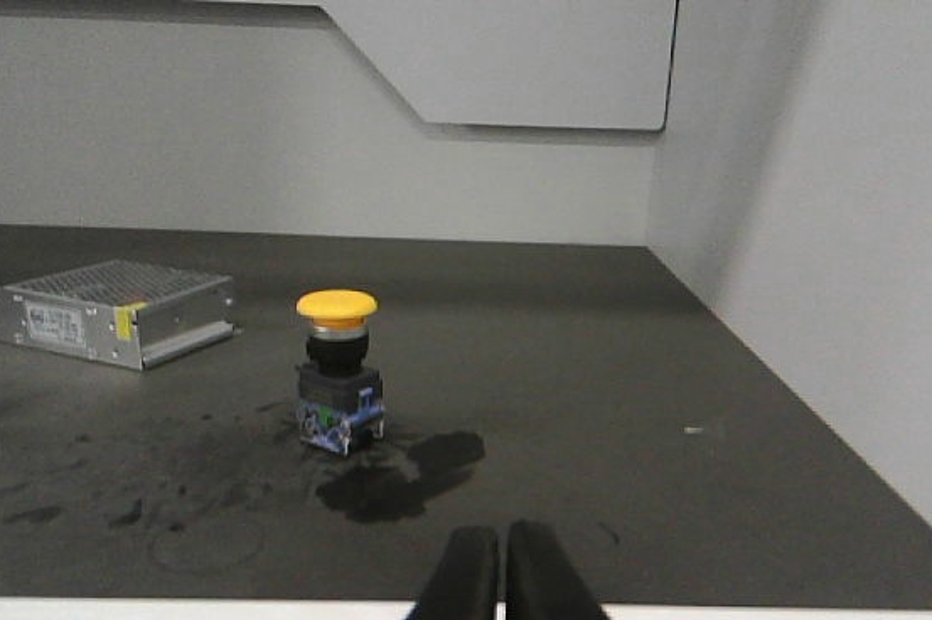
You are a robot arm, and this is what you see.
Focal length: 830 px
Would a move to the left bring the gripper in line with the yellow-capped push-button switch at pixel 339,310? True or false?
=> True
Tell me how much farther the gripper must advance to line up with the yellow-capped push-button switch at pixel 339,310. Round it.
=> Still 29 centimeters.
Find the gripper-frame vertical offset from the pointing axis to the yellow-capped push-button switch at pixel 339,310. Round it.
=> Go 4 centimeters down.
